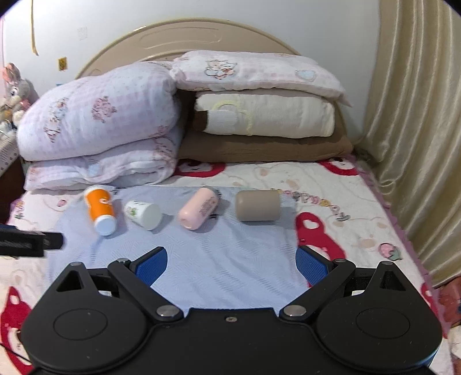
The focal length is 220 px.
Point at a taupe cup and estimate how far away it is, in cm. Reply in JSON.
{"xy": [258, 205], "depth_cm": 50.2}
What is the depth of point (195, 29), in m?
0.76
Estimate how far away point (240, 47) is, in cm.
83.0
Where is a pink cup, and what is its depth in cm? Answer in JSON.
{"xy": [199, 212], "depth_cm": 49.7}
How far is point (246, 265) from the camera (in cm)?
44.6
